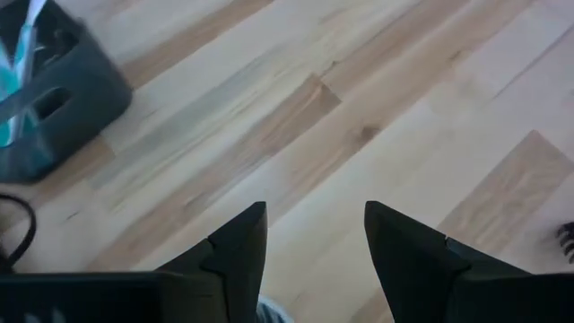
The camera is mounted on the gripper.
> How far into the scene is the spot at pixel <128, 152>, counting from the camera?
Approximately 0.254 m
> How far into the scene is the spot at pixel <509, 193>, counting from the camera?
Approximately 0.246 m
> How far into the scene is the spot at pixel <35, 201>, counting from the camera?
Approximately 0.240 m
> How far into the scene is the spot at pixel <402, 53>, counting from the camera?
Approximately 0.287 m
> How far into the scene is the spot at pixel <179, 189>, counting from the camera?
Approximately 0.244 m
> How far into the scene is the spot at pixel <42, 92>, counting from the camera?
Approximately 0.197 m
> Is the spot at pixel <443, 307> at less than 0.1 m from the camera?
Yes
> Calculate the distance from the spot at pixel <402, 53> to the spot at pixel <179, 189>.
Approximately 0.247 m
